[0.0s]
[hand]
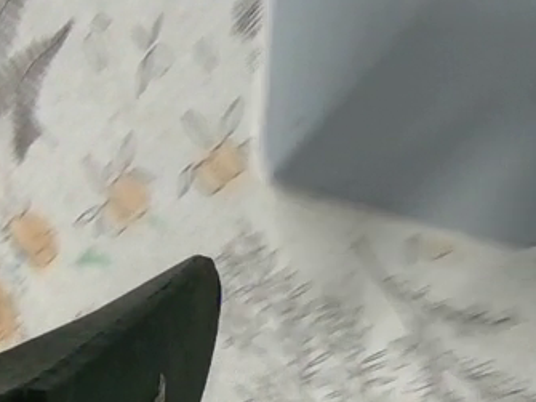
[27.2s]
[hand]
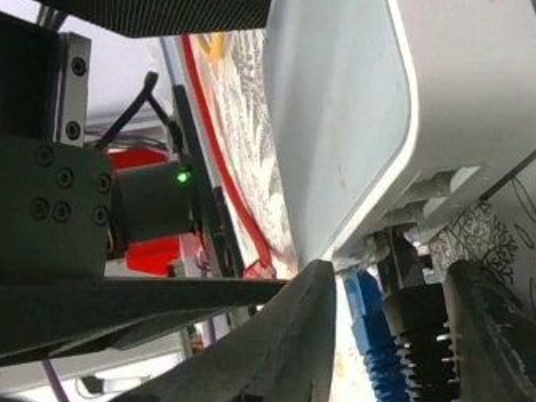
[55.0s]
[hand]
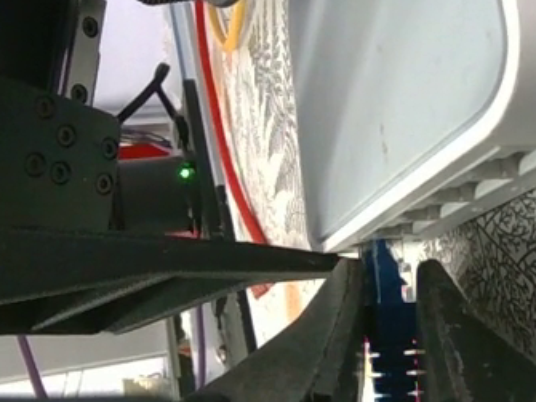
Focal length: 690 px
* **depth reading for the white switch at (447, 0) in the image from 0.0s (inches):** 4.8
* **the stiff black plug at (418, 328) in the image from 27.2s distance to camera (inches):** 5.2
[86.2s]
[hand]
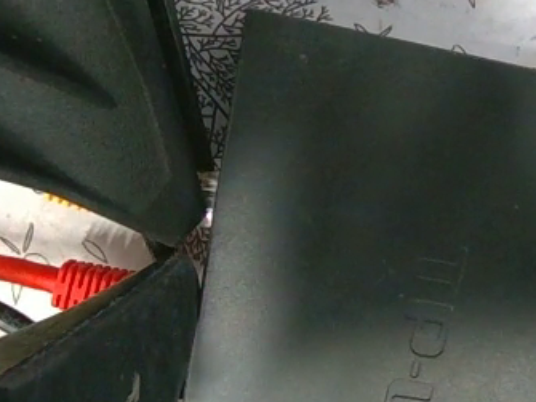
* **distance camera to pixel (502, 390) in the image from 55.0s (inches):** 2.9
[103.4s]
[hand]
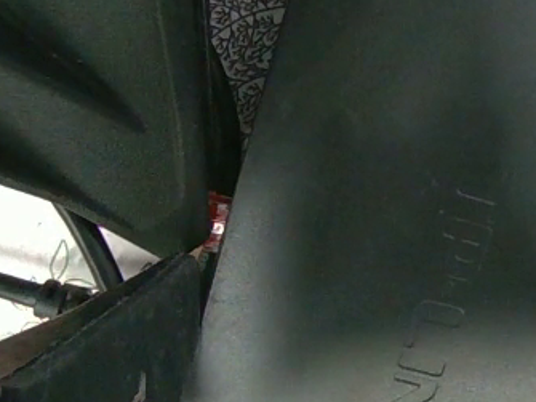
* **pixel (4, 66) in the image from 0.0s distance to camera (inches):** 8.5
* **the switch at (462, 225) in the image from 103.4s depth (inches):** 5.6
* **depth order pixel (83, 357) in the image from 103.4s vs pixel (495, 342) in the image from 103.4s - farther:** pixel (495, 342) in the image from 103.4s
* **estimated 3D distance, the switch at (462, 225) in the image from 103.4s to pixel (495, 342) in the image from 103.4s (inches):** 1.1
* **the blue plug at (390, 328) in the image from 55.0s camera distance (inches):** 5.3
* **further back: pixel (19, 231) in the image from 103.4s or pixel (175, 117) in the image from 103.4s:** pixel (19, 231) in the image from 103.4s
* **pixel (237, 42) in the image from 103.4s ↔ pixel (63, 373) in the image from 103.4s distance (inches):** 3.7
